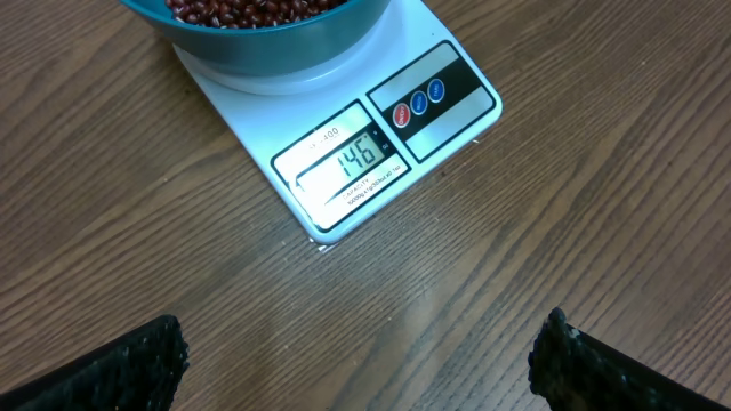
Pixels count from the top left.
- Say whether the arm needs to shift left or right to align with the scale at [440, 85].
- Looks like right.
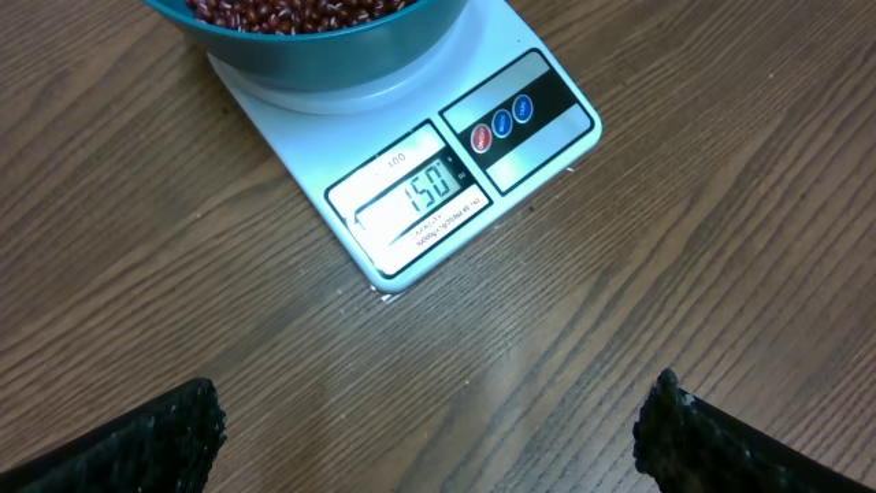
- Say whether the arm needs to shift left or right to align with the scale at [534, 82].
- Looks like right.
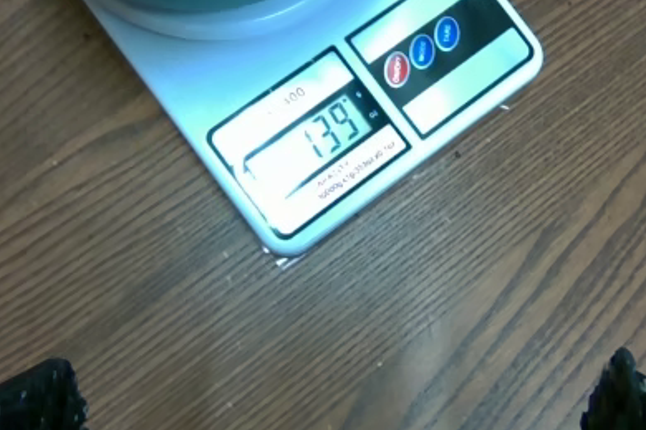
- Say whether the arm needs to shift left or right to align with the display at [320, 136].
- Looks like left.
